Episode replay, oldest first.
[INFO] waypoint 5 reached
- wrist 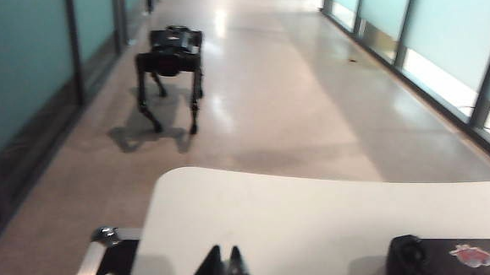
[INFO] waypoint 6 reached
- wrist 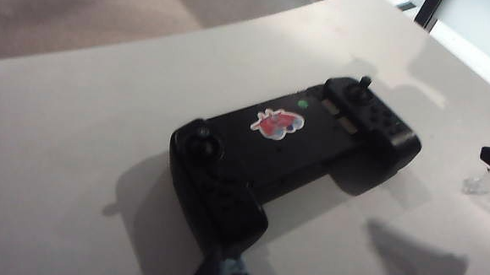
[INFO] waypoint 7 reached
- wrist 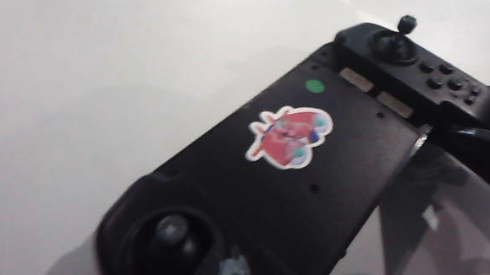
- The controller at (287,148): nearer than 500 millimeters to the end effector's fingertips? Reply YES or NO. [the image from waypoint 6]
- YES
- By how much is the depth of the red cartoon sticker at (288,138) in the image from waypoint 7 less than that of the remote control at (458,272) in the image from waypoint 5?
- 237 millimeters
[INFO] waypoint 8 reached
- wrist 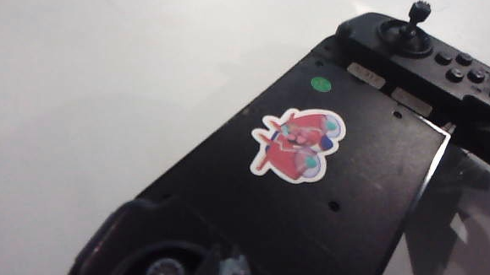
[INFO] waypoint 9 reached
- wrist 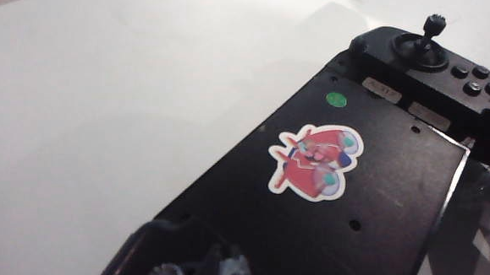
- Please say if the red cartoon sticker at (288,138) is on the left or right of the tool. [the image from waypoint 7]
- right
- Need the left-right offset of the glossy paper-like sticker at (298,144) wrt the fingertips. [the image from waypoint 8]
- 24 millimeters right
